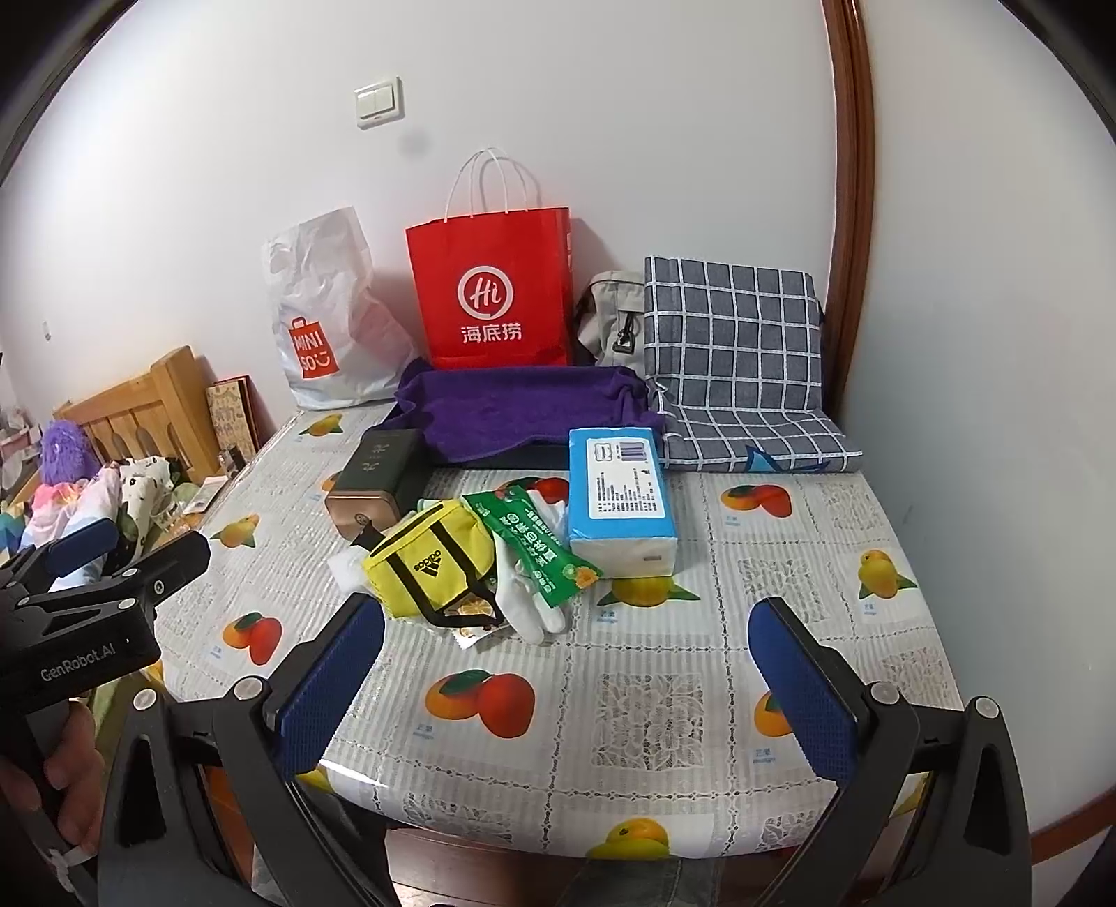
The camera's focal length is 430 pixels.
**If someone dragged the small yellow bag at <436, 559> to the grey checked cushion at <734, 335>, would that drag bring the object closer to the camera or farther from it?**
farther

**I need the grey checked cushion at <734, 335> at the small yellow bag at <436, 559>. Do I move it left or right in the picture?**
left

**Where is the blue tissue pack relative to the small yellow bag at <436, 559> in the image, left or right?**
right

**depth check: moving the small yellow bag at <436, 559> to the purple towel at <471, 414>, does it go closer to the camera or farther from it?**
farther

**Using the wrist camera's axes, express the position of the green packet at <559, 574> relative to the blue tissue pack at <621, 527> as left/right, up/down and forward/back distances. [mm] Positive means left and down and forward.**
(50, 32, -29)

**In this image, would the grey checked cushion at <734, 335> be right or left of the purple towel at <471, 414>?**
right

